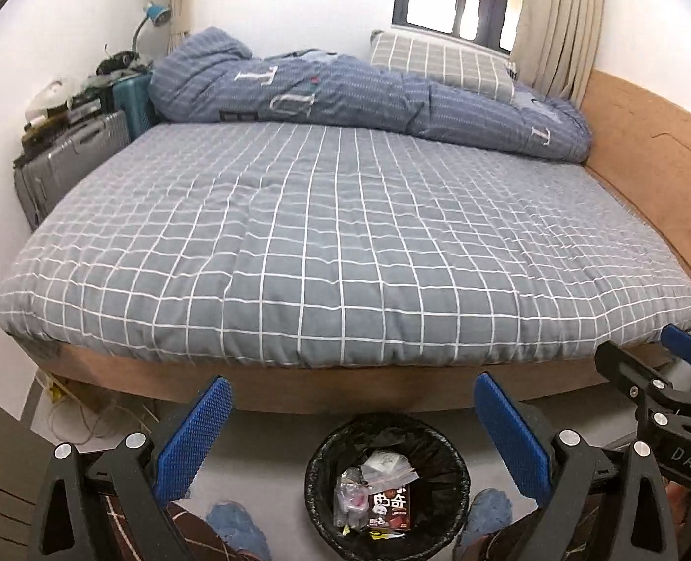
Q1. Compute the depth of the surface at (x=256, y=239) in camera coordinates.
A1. 39.0 centimetres

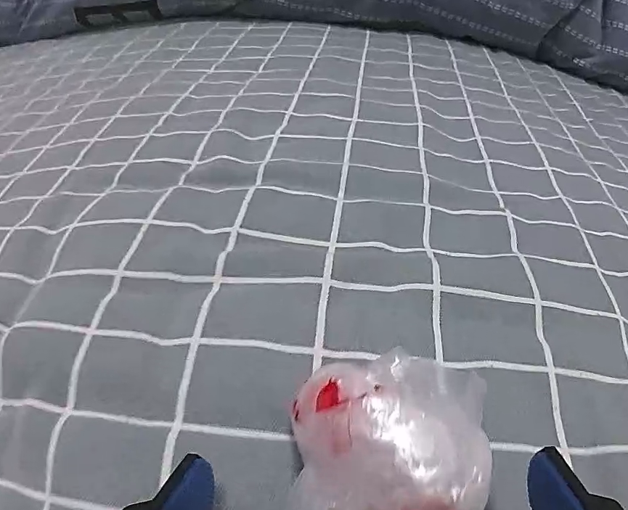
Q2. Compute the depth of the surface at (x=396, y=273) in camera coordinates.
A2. 20.5 centimetres

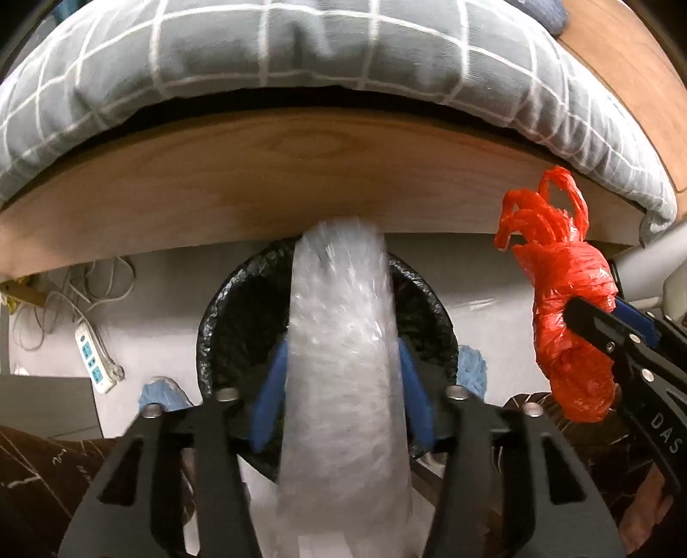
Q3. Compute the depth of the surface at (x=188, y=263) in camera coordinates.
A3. 49.9 centimetres

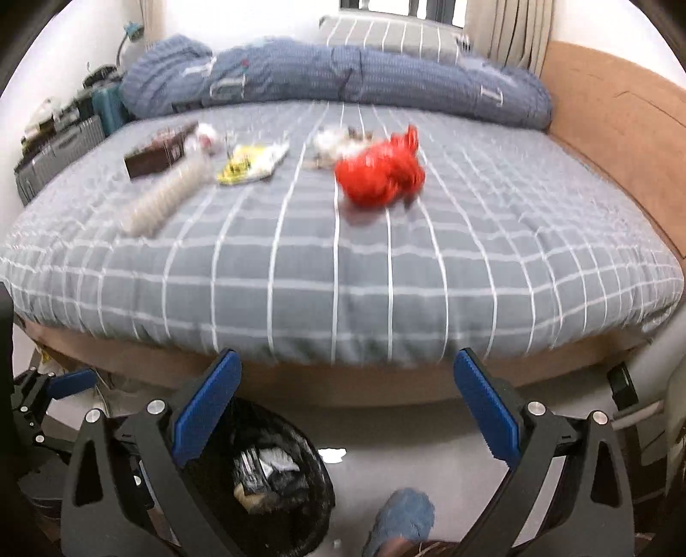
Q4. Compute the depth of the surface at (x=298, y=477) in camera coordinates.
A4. 44.5 centimetres

